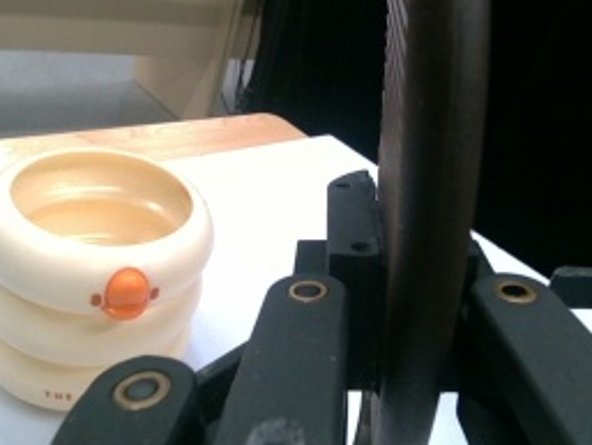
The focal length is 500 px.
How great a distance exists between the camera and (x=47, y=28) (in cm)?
143.9

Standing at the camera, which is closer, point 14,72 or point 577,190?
point 577,190

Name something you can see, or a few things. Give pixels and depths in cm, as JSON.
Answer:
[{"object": "small orange knob", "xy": [125, 291], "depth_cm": 20.4}]

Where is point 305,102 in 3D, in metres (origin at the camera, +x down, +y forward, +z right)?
(-0.365, 1.511, 0.030)

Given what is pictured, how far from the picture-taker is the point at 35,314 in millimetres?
215

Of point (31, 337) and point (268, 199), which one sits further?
point (268, 199)

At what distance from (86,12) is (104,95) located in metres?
0.613

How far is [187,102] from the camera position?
198.9 centimetres

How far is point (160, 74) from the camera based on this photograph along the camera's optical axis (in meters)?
2.062

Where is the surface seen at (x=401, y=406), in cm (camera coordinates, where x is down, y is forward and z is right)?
(2.9, 7.8, 1.7)

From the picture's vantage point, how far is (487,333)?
0.229 ft

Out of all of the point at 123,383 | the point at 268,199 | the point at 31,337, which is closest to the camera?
the point at 123,383

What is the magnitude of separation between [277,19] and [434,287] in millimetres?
1468

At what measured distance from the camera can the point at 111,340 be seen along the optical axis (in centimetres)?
22.4

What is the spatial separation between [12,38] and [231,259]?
4.449ft

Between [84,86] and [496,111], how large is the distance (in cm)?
165.8

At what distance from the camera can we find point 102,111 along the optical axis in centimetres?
193.9

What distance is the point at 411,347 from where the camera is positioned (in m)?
0.074
